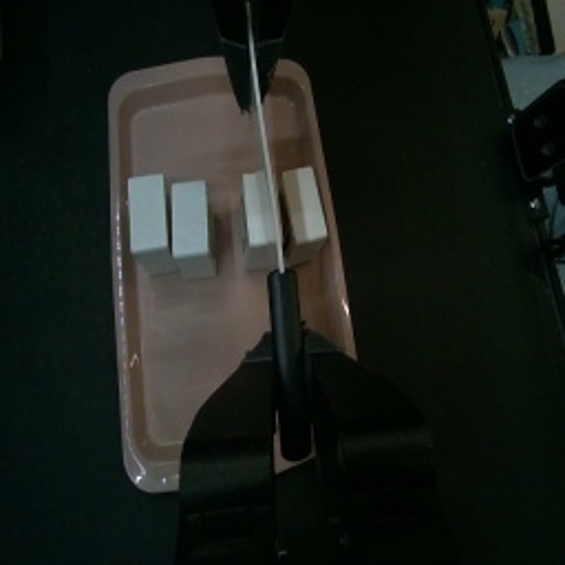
For point (471, 146) and point (129, 343), which is farther from the camera? Answer: Given point (471, 146) and point (129, 343), the farther one from the lens is point (471, 146).
How far is it from point (129, 343) over to point (109, 312)? Answer: A string stretched from point (129, 343) to point (109, 312) would measure 2.5 cm.
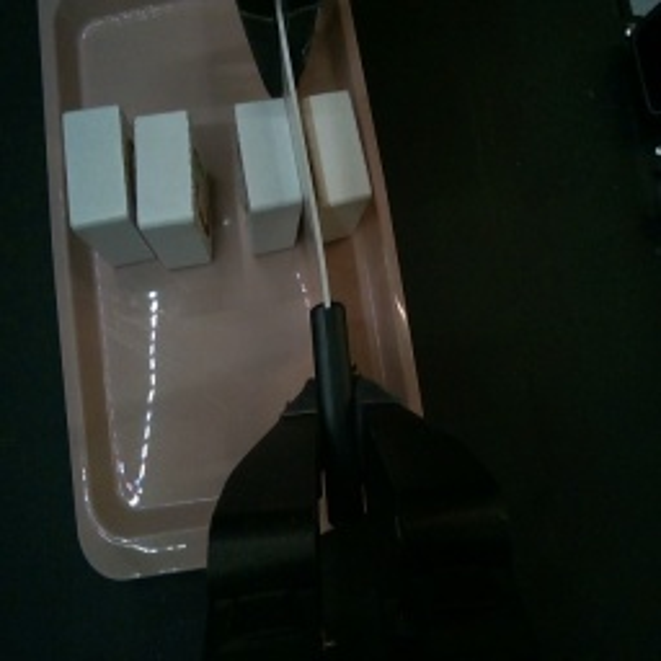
For point (561, 236) and point (140, 432), which is farther from the camera? Answer: Given point (561, 236) and point (140, 432), the farther one from the lens is point (561, 236).
How far is it from point (543, 311) over to point (140, 432)? Answer: A string stretched from point (543, 311) to point (140, 432) would measure 18.5 cm.
